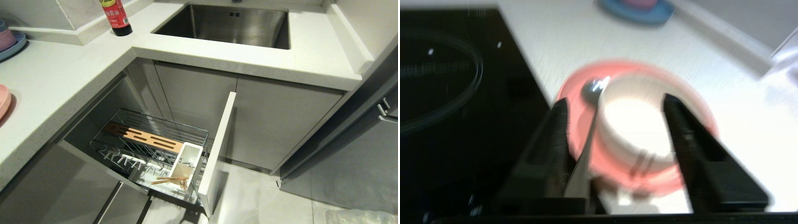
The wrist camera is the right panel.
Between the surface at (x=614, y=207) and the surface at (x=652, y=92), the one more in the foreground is the surface at (x=614, y=207).
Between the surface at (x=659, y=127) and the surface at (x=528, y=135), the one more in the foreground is the surface at (x=528, y=135).
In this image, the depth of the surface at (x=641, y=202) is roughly 8.3 in.
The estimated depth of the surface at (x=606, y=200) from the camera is 8.2 in.
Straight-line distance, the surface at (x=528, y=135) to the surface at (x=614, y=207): 4.7 in.
